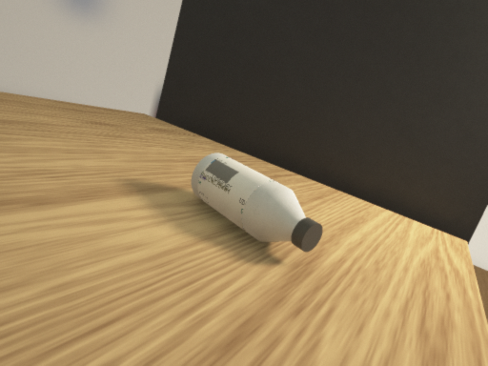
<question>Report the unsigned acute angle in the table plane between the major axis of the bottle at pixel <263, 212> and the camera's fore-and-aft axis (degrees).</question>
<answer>Approximately 45°.</answer>
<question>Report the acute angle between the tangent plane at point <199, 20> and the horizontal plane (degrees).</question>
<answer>Approximately 90°.</answer>
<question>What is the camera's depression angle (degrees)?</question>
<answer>Approximately 13°.</answer>
